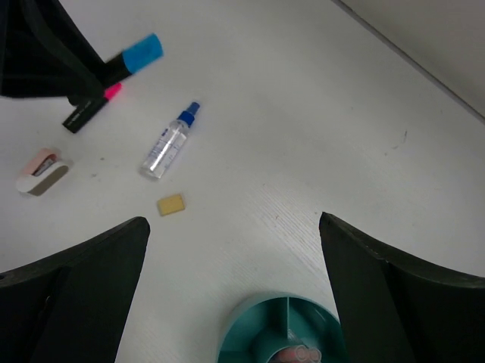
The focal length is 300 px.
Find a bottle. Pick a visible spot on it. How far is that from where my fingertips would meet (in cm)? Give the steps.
Where the fingertips would meet: pixel (233, 222), depth ≈ 14.9 cm
Bottle: pixel (172, 139), depth ≈ 42.8 cm
Ahead = object depth − fingertip depth = 42.8 − 14.9 = 27.9 cm
Right of the fingertips ≈ -9.7 cm
Down from the fingertips ≈ -8.2 cm
Distance = √(ahead² + right² + down²) = √(27.9² + (-9.7)² + (-8.2)²) = 30.7 cm
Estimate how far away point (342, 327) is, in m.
0.118
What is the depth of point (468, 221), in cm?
45.6
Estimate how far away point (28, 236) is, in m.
0.404
